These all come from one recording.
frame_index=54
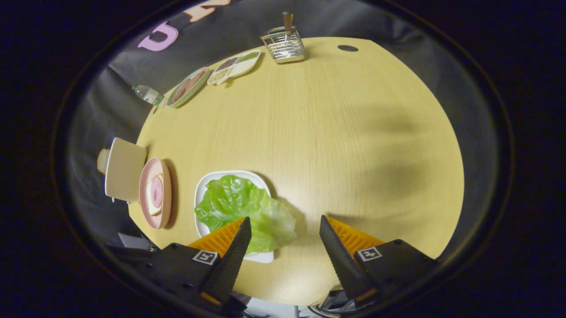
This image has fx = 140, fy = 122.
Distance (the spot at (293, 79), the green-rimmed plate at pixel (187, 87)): 39.9 centimetres.
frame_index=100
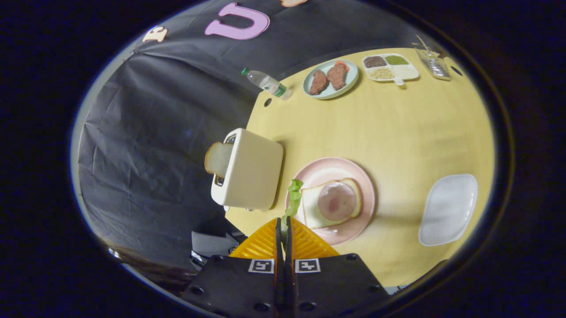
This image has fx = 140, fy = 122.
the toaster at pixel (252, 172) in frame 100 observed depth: 35.4 centimetres.
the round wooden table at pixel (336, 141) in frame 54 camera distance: 17.8 centimetres.
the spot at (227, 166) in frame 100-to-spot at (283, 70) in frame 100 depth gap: 30.4 centimetres.
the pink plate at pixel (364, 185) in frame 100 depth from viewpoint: 24.3 centimetres.
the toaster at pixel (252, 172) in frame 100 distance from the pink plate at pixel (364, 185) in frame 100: 25.9 centimetres.
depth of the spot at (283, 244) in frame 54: 15.1 centimetres.
